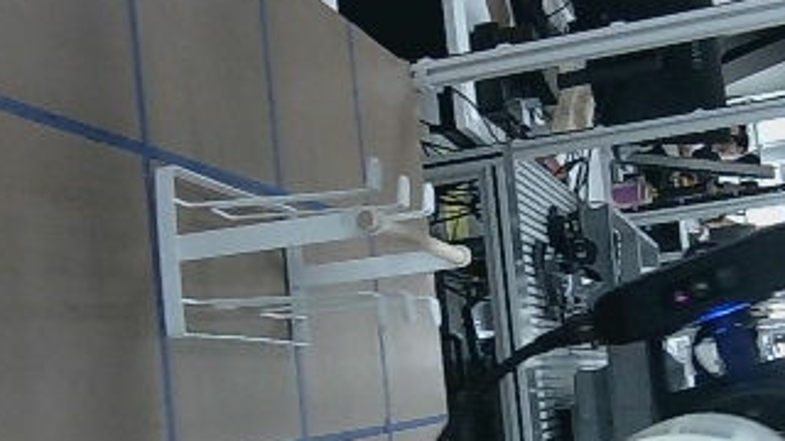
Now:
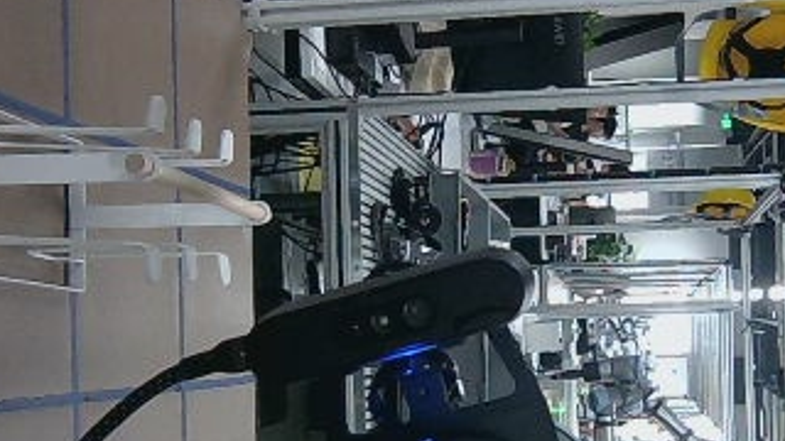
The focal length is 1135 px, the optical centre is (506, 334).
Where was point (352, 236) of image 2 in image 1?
[516, 275]
